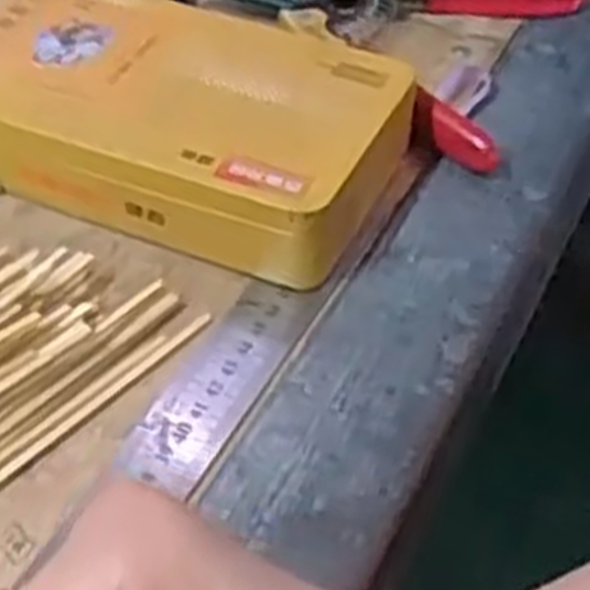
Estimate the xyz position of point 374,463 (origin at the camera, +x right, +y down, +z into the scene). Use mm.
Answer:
(25, 52, 362)

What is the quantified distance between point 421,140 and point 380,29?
0.083m

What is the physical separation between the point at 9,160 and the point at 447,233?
0.560ft

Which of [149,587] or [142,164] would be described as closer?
[149,587]

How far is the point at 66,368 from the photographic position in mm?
376

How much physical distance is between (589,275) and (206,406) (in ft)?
3.032

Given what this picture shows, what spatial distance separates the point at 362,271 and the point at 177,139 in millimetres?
83

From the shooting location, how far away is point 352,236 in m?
0.433

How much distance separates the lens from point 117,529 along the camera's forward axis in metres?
0.201

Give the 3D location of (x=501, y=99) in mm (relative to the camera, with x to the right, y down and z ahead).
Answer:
(92, -87, 502)

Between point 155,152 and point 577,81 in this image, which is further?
point 577,81

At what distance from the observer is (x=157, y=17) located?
473 millimetres

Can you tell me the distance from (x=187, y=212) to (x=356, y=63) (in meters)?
0.098

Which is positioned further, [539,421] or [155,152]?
[539,421]

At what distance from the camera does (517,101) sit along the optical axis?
0.501 metres

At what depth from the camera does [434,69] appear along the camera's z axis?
1.725 ft

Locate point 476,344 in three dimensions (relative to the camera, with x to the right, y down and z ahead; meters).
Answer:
(0.062, 0.017, 0.396)

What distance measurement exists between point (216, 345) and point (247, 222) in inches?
1.73

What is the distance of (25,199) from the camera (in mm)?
448

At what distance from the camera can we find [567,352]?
4.111 ft

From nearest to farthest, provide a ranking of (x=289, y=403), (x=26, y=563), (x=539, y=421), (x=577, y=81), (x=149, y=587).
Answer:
(x=149, y=587) → (x=26, y=563) → (x=289, y=403) → (x=577, y=81) → (x=539, y=421)

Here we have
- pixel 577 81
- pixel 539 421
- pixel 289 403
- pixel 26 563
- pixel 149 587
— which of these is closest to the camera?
pixel 149 587

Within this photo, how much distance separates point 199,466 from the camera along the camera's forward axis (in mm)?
364
